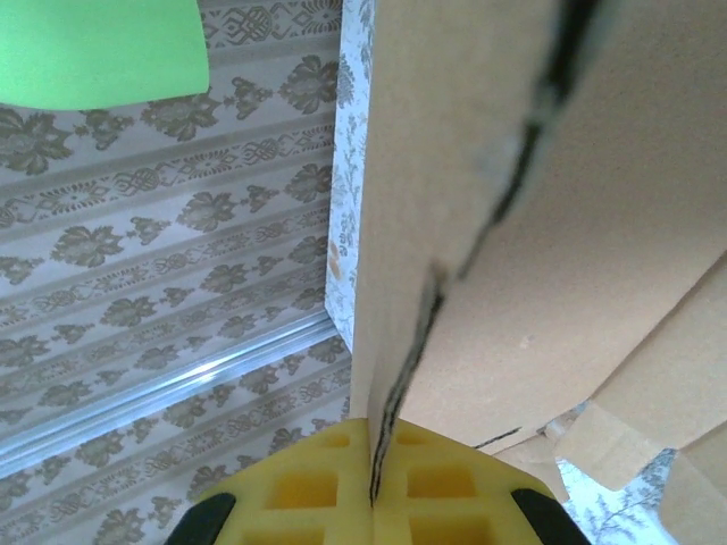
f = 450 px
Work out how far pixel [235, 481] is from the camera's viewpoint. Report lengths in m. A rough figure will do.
0.07 m
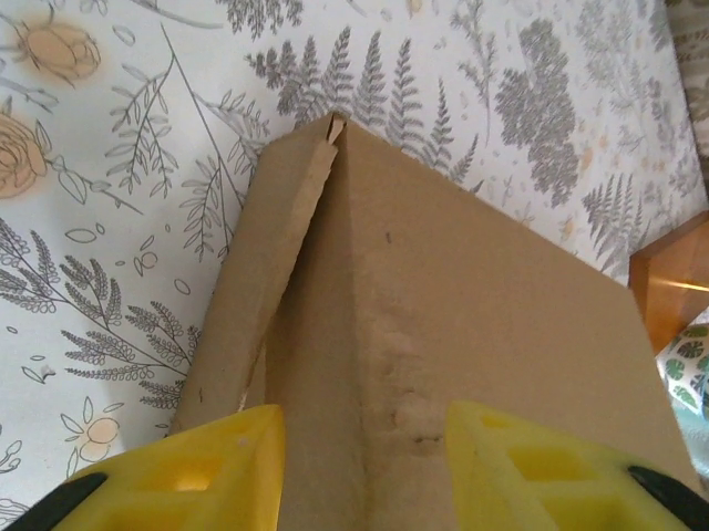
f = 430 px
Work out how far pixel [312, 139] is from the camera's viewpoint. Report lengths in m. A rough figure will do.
0.15 m
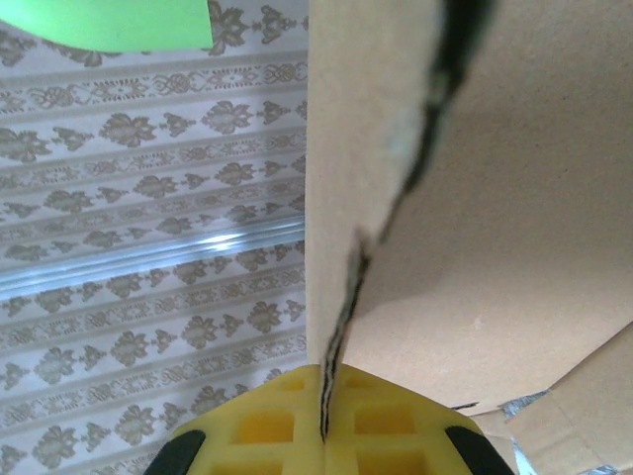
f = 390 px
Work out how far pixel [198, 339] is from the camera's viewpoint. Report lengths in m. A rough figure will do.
0.78 m
